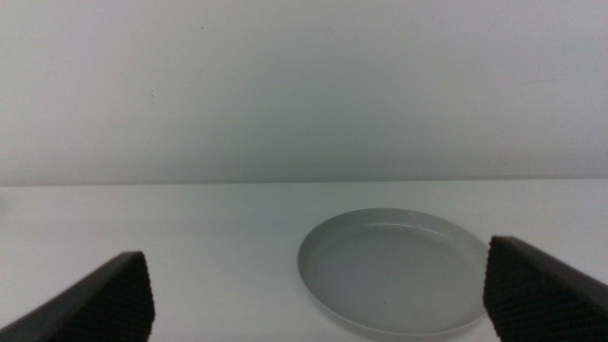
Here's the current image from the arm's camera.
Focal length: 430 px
1. How far is the grey bowl @ column 394, row 271 displaced sideways from the gripper fingers? Reply in plain English.
Maybe 8.6 cm right.
2. What is the distance between the camera and the grey bowl @ column 394, row 271? Reply in plain English.
Roughly 43.6 cm from the viewpoint.
